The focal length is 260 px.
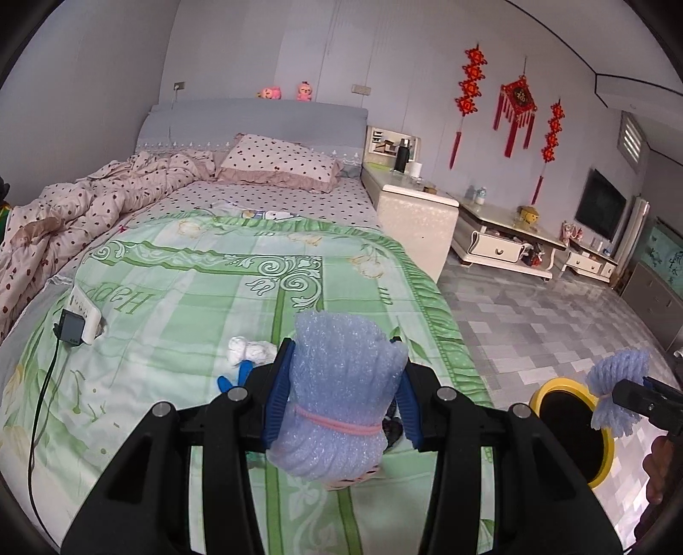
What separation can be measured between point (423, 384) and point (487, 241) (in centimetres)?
221.4

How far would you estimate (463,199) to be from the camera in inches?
88.92

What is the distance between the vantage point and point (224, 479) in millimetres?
44

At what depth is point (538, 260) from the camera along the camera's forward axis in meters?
2.186

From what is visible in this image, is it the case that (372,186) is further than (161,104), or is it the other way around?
(161,104)

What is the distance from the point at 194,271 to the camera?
1.888 ft

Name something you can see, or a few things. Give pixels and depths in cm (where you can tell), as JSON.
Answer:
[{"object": "white nightstand", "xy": [414, 214], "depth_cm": 129.7}, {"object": "green bed cover", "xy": [179, 299], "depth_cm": 48.3}, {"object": "black charger", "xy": [79, 322]}, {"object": "rumpled dotted quilt", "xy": [85, 201]}]

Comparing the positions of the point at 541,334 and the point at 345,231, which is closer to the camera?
the point at 345,231

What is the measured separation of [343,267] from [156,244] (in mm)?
546

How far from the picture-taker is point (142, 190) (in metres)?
0.996

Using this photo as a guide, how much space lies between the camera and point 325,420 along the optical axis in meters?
0.091

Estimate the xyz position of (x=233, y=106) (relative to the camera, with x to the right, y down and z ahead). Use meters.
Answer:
(-0.888, -1.393, 1.668)

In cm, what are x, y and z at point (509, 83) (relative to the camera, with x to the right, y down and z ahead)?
(170.2, -198.5, 171.1)

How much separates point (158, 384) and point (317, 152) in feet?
5.714

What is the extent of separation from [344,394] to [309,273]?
558 mm

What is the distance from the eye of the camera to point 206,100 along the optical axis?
5.416 ft

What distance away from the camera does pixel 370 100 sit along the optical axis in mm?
1907
